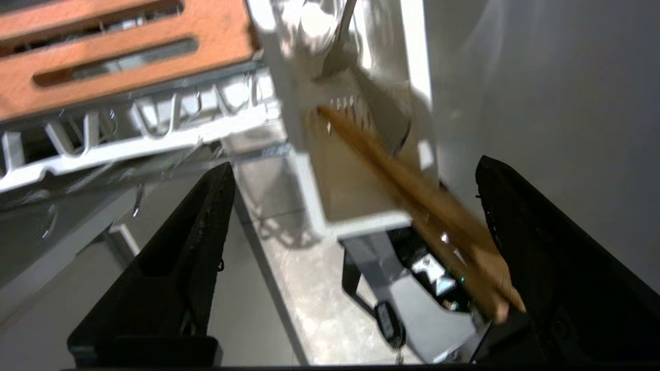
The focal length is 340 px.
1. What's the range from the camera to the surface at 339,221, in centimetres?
21.5
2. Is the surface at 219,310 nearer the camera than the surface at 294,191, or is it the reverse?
surface at 219,310
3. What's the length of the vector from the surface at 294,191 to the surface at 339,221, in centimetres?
69.6
